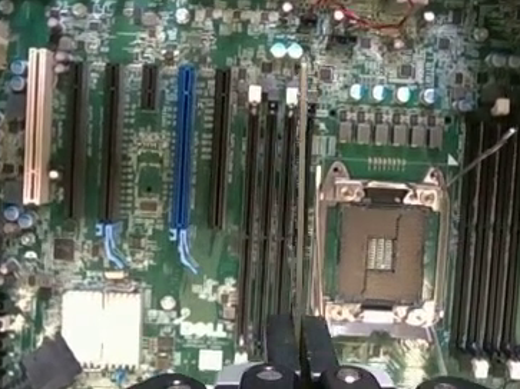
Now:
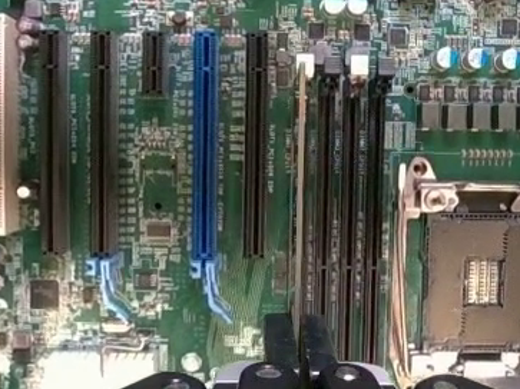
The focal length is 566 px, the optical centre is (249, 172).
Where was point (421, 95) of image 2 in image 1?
[341, 117]
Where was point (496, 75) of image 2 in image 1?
[395, 104]
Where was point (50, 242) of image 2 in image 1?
[71, 210]
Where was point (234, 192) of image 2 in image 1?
[203, 181]
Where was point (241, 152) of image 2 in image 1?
[209, 153]
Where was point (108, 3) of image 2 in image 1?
[118, 42]
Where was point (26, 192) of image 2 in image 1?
[55, 175]
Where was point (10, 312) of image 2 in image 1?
[39, 261]
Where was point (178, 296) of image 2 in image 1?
[160, 255]
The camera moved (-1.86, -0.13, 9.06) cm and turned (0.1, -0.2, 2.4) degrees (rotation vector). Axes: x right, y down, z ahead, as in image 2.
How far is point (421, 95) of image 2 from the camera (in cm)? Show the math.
Match in image 1: (341, 117)
Lens distortion: small
Without the rotation = (341, 117) rotated by (-0.1, 0.2, -2.4) degrees = (341, 114)
Parallax in x = 341 - 421 = -80 px
Pixels from centre = 341 - 249 = 92 px
Depth = (focal length * move right - pixels from centre * move ahead) / parallax = (566 * (-1.86) - 92 * 9.06) / (-80) = (-1052.76 - 833.52) / (-80) = -1886.28 / (-80) = 23.6 cm
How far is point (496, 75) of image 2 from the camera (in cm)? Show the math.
Match in image 1: (395, 104)
Lens distortion: small
Without the rotation = (395, 104) rotated by (-0.1, 0.2, -2.4) degrees = (394, 99)
Parallax in x = 394 - 496 = -102 px
Pixels from centre = 394 - 249 = 145 px
Depth = (focal length * move right - pixels from centre * move ahead) / parallax = (566 * (-1.86) - 145 * 9.06) / (-102) = (-1052.76 - 1313.7) / (-102) = -2366.46 / (-102) = 23.2 cm
